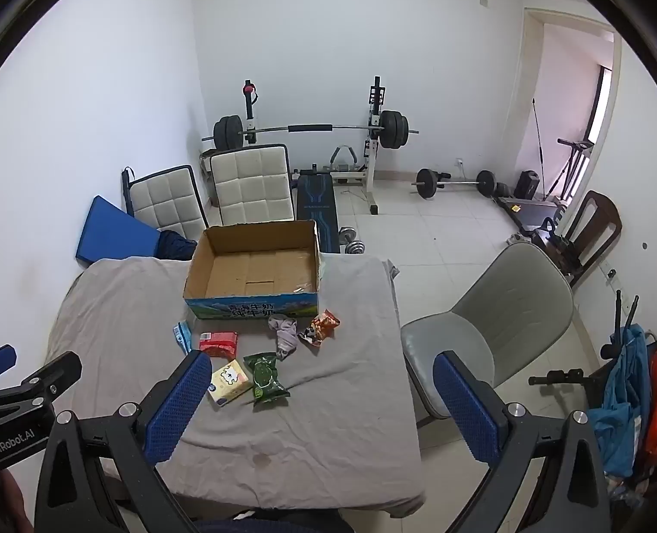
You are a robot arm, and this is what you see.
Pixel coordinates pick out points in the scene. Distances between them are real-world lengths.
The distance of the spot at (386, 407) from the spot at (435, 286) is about 1.2 m.
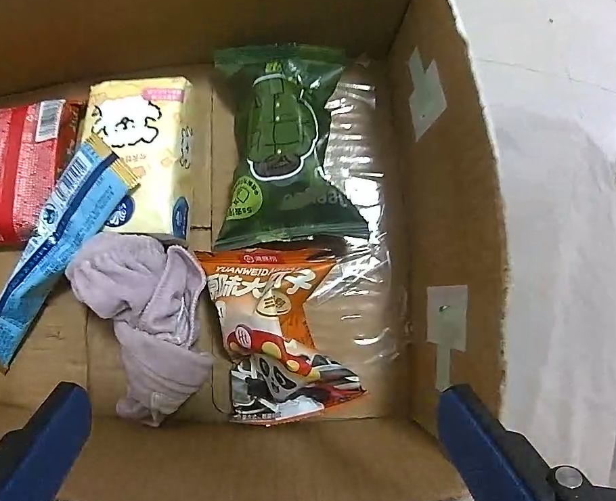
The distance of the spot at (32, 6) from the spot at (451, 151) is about 0.2 m.
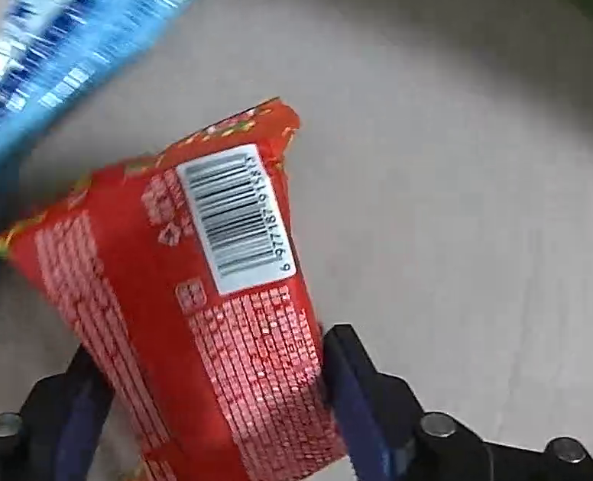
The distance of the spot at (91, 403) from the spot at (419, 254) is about 0.1 m.
